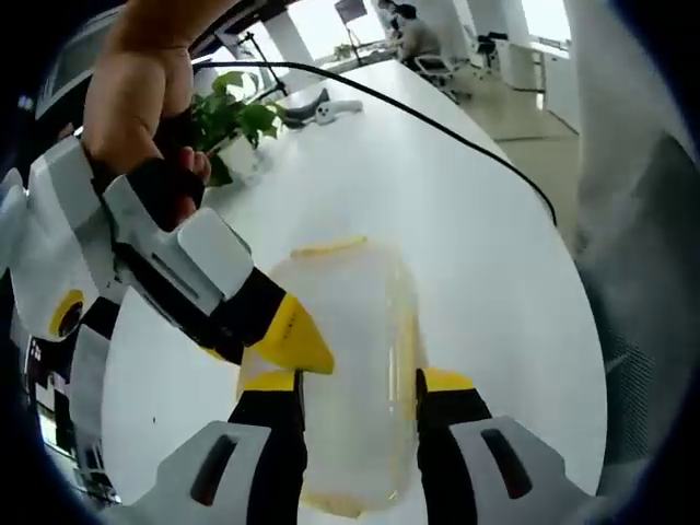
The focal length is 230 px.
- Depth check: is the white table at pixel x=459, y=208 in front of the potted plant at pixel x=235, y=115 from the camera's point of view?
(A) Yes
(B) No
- (A) Yes
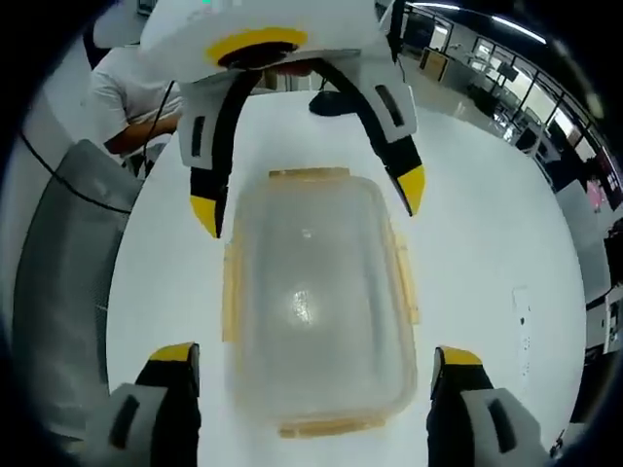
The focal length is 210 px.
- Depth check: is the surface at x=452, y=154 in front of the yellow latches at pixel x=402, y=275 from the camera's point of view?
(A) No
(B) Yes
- (A) No
